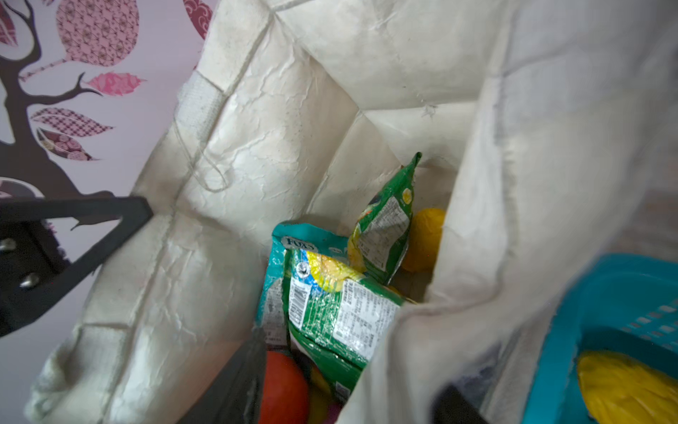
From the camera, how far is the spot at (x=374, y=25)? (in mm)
135 millimeters
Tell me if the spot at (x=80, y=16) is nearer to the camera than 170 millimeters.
No
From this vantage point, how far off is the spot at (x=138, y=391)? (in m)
0.155 meters
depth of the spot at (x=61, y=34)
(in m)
0.327 meters
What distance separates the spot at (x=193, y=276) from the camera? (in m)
0.180 meters
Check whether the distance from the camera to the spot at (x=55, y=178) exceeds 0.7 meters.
No
